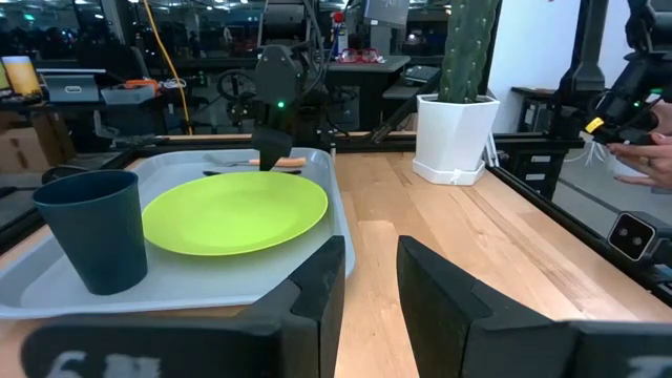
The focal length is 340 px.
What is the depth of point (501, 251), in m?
0.400
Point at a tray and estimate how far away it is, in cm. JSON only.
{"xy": [190, 281], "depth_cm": 35.0}
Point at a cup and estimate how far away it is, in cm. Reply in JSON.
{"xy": [87, 204], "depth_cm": 28.1}
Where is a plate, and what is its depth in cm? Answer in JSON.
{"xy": [236, 213], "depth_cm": 47.9}
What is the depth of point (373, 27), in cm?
129.9
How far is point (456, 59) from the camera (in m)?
0.544
